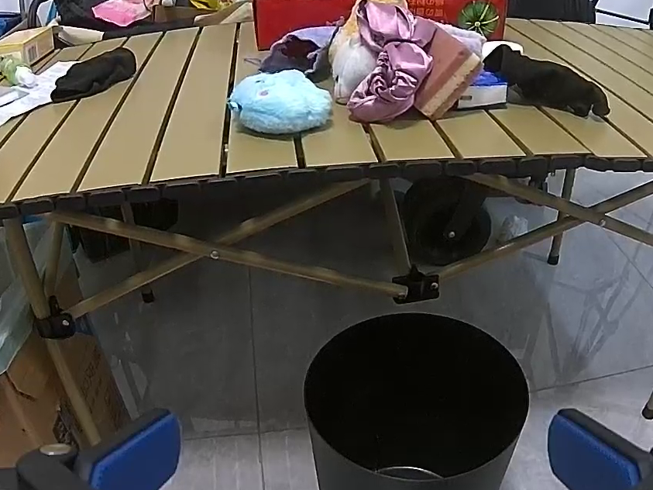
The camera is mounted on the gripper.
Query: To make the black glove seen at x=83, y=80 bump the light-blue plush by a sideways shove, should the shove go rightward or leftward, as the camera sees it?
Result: Rightward.
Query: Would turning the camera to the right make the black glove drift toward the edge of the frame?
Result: Yes.
